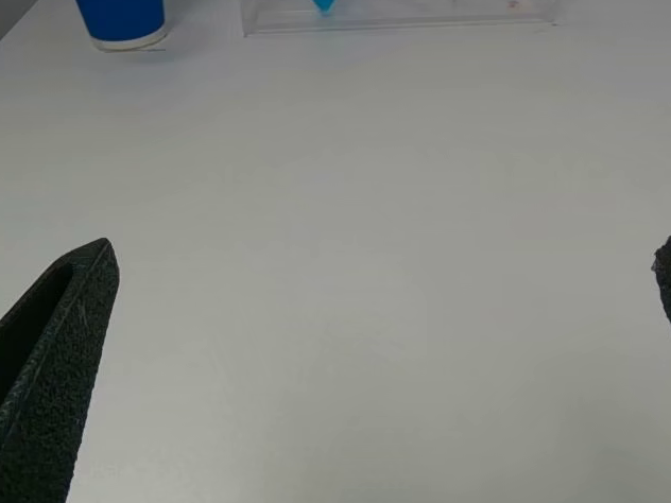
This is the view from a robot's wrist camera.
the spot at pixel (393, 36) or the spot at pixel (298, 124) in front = spot at pixel (298, 124)
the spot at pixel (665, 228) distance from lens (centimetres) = 32.6
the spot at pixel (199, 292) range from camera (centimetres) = 31.1
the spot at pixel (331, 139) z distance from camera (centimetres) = 40.6
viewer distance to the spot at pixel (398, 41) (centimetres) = 50.2
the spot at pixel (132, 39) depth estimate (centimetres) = 53.1
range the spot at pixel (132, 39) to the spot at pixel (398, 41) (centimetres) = 20.4
